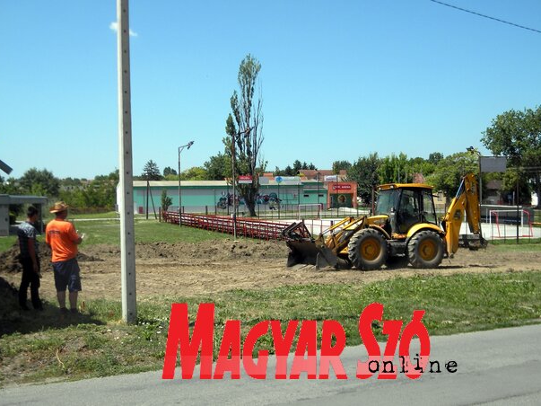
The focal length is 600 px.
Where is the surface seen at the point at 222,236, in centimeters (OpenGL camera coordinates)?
(-274, -194, -3440)

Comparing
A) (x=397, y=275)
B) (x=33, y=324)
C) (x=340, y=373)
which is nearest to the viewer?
(x=340, y=373)

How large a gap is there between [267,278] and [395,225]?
14.9 ft

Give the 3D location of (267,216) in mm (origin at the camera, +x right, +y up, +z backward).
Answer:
(-294, -1514, -64937)

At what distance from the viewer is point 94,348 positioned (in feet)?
24.9

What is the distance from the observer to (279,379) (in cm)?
672

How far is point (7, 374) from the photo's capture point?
6.87m

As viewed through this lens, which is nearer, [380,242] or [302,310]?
[302,310]

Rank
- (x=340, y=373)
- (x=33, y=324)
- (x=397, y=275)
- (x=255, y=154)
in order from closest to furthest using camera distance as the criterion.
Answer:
1. (x=340, y=373)
2. (x=33, y=324)
3. (x=397, y=275)
4. (x=255, y=154)

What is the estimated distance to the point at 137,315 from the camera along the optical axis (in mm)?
9309

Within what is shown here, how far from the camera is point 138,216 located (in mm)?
69727

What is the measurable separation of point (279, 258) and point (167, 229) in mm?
18663

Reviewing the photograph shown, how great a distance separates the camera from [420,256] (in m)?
17.6

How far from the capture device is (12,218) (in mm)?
16583

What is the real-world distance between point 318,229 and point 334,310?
3050 cm

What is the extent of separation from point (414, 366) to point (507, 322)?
134 inches

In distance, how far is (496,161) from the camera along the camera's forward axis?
32.7 meters

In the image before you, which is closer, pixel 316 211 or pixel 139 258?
pixel 139 258

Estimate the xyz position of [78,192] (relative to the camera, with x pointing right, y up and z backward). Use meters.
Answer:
(-24.69, 1.32, -76.78)

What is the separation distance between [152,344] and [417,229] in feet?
38.1

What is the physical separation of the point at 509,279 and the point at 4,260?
14506mm

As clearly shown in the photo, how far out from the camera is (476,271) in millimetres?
17040
